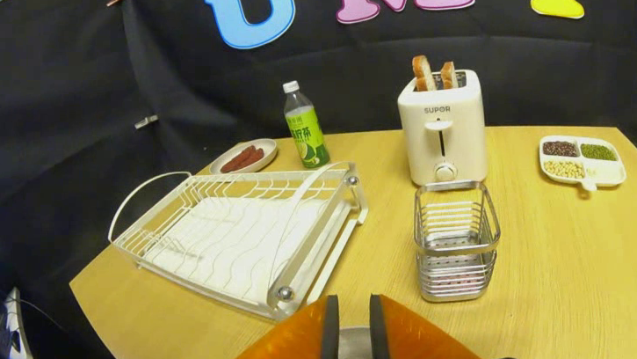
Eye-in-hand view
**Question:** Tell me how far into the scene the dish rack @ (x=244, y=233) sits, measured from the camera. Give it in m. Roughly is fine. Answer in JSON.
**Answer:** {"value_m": 0.47}

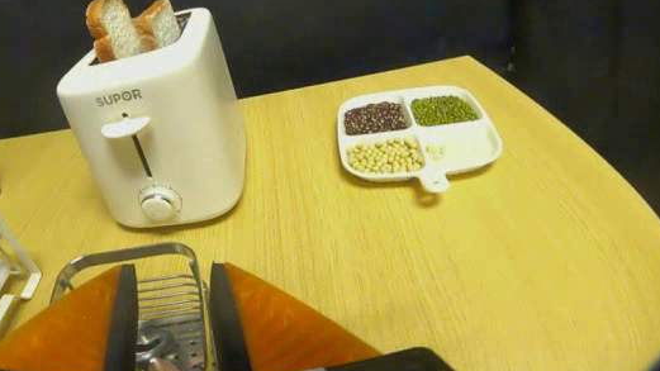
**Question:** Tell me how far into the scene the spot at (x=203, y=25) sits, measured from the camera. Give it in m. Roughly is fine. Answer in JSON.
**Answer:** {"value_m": 0.33}

